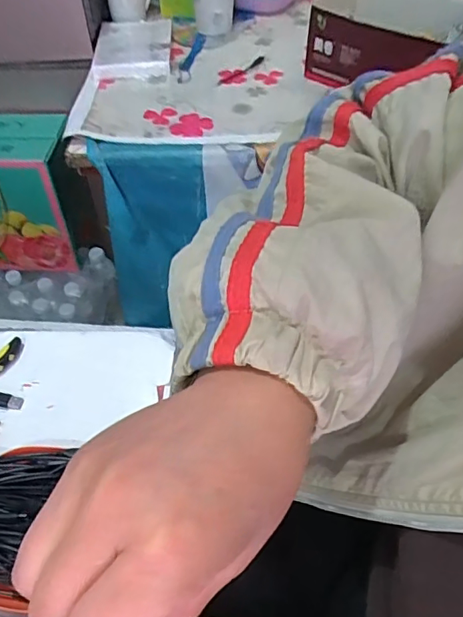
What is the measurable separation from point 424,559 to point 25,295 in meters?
0.933

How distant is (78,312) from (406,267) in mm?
888

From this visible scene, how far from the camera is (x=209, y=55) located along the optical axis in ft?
3.124

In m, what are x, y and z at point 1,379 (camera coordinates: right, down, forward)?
(-0.241, 0.076, 0.514)

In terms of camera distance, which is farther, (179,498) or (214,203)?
(214,203)

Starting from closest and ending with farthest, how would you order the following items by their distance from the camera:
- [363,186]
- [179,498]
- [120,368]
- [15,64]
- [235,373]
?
[179,498], [235,373], [363,186], [120,368], [15,64]

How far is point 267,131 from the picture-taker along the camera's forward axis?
31.80 inches

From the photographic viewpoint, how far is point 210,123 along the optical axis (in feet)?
2.667

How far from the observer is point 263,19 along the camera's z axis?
1.041 m

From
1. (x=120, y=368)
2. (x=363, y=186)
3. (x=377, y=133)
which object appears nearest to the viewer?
(x=363, y=186)

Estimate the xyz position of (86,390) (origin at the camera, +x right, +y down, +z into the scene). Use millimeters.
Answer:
(-148, 86, 500)

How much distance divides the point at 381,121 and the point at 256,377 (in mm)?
172

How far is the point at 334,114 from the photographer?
0.314m

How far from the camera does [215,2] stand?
0.967 metres

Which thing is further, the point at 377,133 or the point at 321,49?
the point at 321,49

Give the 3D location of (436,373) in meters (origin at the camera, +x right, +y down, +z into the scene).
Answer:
(0.121, 0.041, 0.308)

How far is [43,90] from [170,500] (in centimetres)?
99.0

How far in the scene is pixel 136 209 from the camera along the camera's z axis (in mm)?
839

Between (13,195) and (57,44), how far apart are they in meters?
0.250

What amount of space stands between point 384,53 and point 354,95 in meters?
0.534

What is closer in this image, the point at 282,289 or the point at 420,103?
the point at 282,289

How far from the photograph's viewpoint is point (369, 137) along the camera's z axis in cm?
29.9

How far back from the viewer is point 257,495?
0.160 metres
